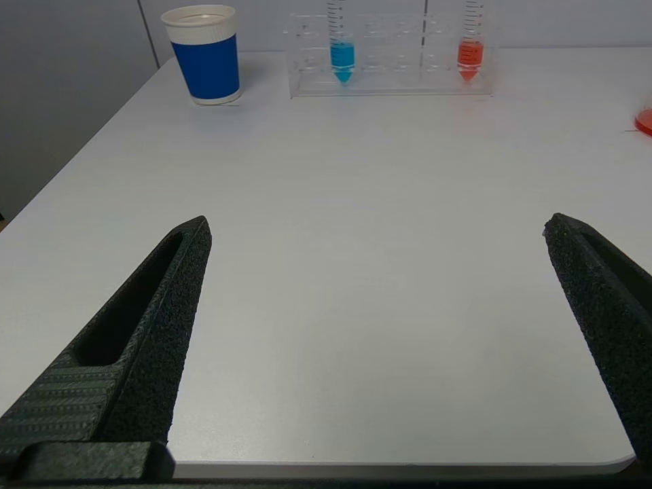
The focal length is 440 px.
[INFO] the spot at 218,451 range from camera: 22 centimetres
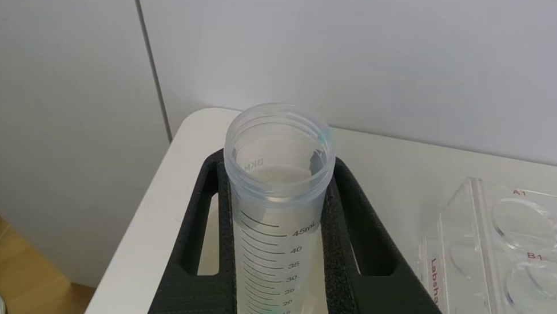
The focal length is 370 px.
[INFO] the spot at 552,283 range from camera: 18 centimetres
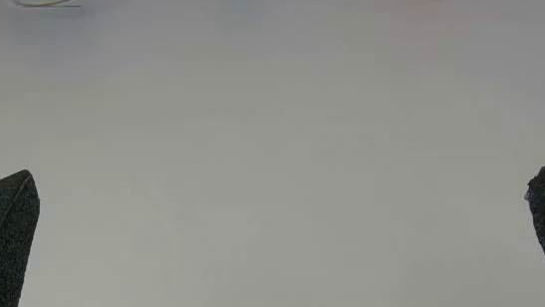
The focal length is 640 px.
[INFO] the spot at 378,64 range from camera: 44 centimetres
